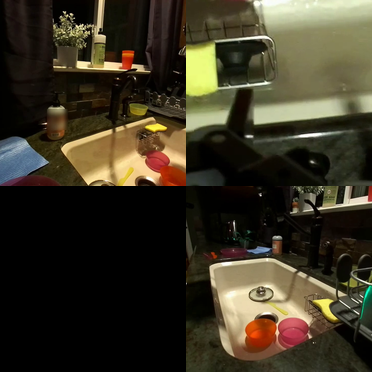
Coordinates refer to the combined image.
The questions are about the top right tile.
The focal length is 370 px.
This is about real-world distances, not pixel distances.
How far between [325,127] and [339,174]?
0.234 feet

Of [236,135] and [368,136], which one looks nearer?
[236,135]

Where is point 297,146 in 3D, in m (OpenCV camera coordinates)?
(0.021, 0.062, 0.433)

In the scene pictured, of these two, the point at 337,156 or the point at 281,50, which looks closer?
the point at 337,156

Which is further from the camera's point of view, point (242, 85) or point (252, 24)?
point (252, 24)

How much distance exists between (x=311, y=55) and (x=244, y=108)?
0.377 m

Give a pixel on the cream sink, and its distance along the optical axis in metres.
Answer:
[318,112], 0.441 metres

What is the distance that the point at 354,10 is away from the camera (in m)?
0.552

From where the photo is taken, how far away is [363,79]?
47.2 centimetres

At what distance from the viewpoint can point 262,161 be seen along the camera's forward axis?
0.324 ft

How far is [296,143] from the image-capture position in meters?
0.429

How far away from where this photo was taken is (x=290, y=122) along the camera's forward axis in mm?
436

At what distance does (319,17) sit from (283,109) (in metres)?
0.182

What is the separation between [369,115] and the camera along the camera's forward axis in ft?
1.429

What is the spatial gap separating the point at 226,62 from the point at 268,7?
0.474 feet

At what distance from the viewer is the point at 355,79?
472mm

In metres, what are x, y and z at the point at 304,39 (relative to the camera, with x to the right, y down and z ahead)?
(0.038, -0.078, 0.531)

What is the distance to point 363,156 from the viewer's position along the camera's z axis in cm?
44.7
